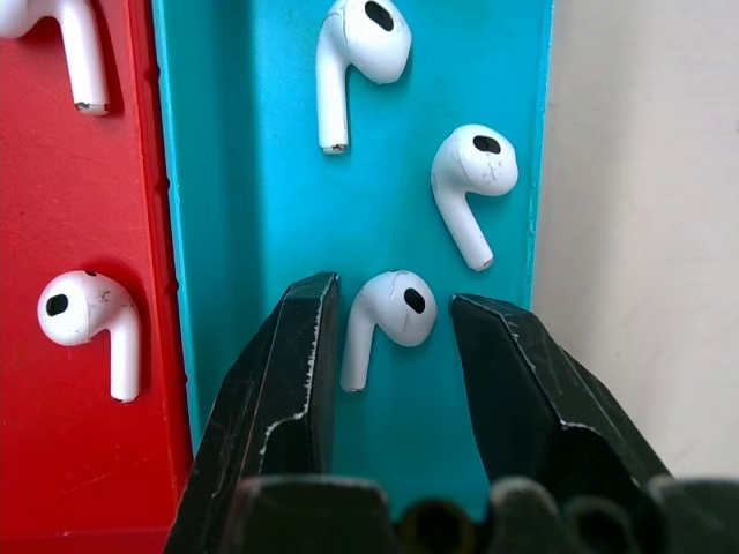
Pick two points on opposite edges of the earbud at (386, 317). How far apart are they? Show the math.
Actual size ≈ 2.4 cm
Edges: (344, 351), (427, 286)
Apparent size = √((427 − 344)² + (351 − 286)²) = 105 px
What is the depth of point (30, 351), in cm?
10.2
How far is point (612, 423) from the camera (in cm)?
6.1
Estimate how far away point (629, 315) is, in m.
0.120
